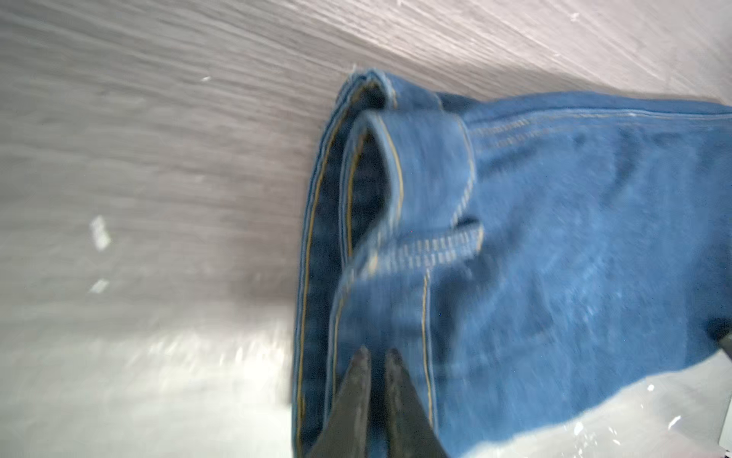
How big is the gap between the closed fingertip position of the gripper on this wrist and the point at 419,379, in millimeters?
46

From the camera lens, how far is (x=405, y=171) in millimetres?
92

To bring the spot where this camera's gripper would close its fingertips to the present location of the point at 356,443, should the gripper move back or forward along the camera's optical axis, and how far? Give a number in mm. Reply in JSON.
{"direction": "back", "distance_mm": 37}

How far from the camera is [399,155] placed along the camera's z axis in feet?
0.300

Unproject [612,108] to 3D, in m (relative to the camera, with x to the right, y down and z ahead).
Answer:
(0.169, -0.073, 0.182)

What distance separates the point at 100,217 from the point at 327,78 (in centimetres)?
9.7

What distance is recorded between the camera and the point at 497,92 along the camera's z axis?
14.7 centimetres

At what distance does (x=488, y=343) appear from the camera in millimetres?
129

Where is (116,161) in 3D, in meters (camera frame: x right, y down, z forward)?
(-0.090, -0.019, 0.089)

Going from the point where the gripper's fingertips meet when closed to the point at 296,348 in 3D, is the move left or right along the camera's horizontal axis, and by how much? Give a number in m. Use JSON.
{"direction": "left", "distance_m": 0.036}

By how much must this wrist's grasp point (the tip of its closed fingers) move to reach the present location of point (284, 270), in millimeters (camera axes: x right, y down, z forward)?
(-40, -29, 22)

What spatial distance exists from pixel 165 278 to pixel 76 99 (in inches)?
2.43

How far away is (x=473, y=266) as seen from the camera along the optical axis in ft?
0.399

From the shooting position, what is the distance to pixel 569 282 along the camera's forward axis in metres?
0.151

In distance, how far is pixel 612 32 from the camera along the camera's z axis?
18.6 cm

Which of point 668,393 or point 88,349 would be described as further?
point 668,393

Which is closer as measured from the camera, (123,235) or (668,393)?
(123,235)

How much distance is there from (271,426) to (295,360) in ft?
0.112

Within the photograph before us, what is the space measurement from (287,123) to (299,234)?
45 millimetres

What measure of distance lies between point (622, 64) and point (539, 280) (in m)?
0.180

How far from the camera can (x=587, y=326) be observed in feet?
0.540

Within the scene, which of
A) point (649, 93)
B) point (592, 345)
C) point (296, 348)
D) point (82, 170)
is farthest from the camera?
point (649, 93)

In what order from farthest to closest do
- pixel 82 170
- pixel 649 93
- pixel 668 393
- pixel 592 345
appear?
1. pixel 668 393
2. pixel 649 93
3. pixel 592 345
4. pixel 82 170

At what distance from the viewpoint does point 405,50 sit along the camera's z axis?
12.5cm

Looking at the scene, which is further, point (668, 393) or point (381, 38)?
point (668, 393)

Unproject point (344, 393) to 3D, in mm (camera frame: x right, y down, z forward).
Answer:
(-8, 45, 71)

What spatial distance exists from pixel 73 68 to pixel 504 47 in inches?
7.44
